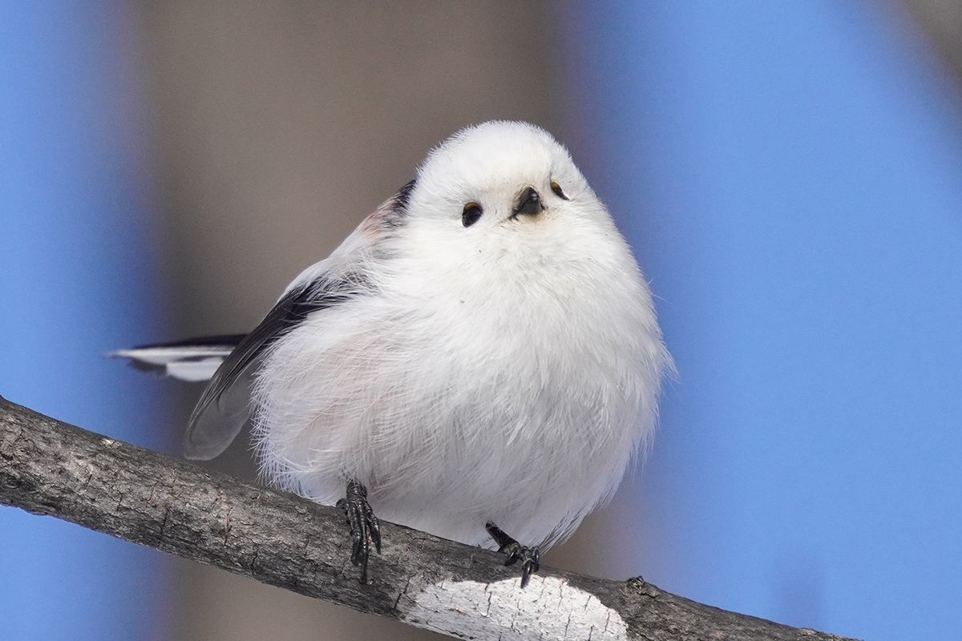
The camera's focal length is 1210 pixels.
the white bird at <449, 356> depth: 17.1 centimeters
required jaw opening for the white bird at <449, 356>: 5.8 centimeters
